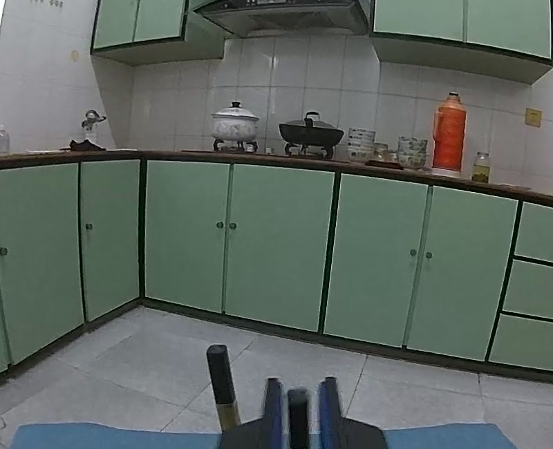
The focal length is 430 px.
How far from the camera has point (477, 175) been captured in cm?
155.4

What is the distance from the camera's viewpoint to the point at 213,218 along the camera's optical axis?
187.6 cm

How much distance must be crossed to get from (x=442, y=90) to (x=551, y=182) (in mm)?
722

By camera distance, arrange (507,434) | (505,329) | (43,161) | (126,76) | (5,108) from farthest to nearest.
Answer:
1. (126,76)
2. (5,108)
3. (505,329)
4. (43,161)
5. (507,434)

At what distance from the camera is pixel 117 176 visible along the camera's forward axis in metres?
1.811

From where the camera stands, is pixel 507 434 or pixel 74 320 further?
pixel 74 320

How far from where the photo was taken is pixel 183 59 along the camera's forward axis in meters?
2.355

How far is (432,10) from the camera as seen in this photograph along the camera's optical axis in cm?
152.6

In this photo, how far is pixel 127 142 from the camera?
2.589 metres

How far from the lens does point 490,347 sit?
1.531m

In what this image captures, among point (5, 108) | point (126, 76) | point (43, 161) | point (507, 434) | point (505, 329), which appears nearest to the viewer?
point (507, 434)

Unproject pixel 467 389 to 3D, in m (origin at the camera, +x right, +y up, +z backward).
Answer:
(0.738, -0.623, -1.427)

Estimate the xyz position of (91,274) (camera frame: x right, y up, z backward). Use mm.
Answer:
(-796, -196, -1695)

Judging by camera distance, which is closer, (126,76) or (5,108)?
(5,108)

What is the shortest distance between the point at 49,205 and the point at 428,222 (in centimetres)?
143.3

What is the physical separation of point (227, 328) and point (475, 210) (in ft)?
3.907

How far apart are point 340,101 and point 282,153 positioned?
41.5 cm

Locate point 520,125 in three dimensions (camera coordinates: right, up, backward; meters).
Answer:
(1.207, 0.536, -1.843)

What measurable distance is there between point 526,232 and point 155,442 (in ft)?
4.988

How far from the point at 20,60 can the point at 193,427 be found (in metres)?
1.827

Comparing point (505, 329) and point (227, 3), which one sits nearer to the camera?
point (505, 329)

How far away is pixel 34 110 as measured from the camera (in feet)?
6.047

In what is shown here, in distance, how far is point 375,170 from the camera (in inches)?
63.19
